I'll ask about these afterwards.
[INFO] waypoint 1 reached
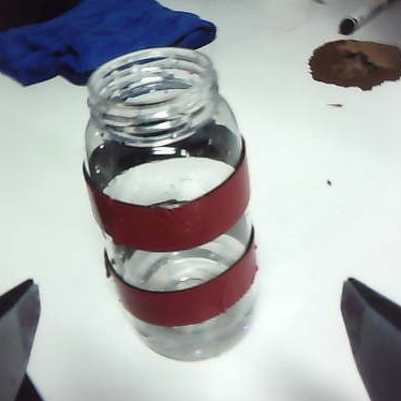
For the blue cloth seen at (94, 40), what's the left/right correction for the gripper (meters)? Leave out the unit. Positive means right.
-0.080
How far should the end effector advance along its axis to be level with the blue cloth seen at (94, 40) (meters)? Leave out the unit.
0.387
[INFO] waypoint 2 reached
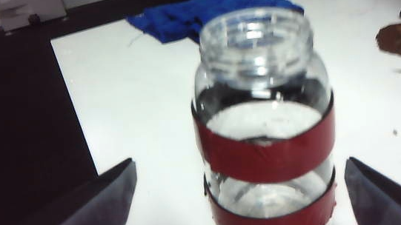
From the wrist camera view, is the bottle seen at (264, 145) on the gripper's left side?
No
